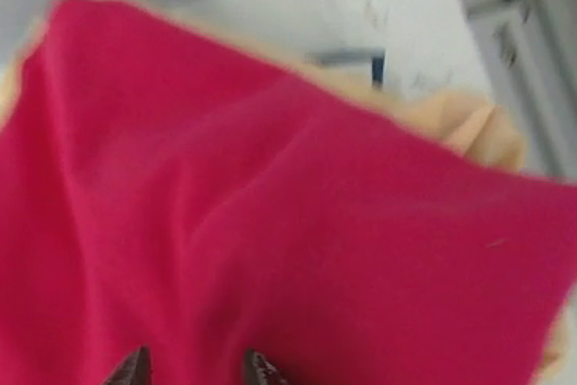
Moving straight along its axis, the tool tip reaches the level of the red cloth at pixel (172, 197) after 0.047m.
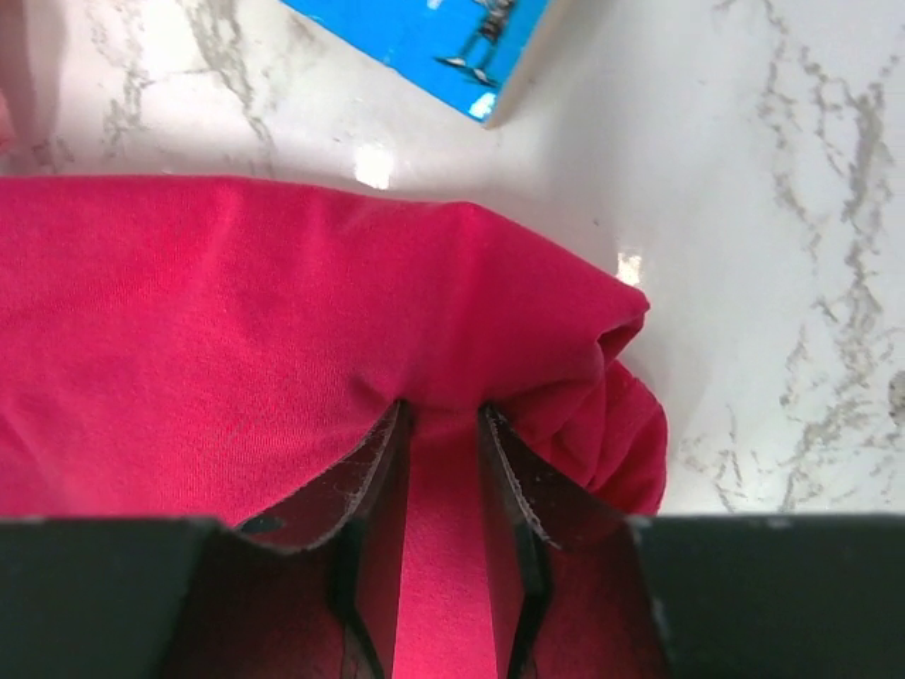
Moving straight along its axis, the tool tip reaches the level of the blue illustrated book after 0.018m.
